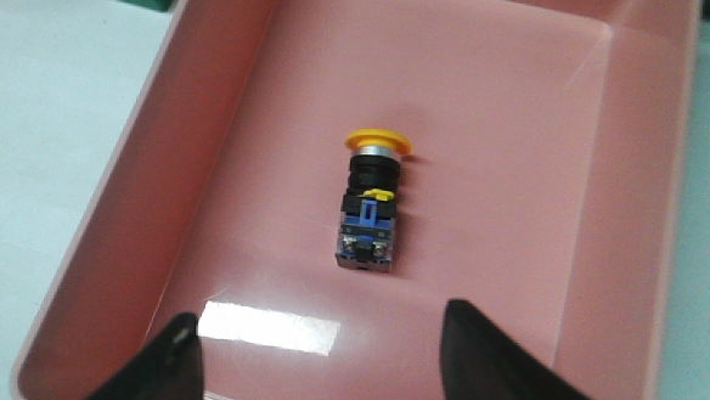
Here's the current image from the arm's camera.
In order to align with the button near (370, 204), should the arm translate left or right? Tell me briefly. Going by the photo, right.
From the fingertips, how far forward (along the gripper axis) is the button near (370, 204)? Tell me briefly. About 196 millimetres along the axis.
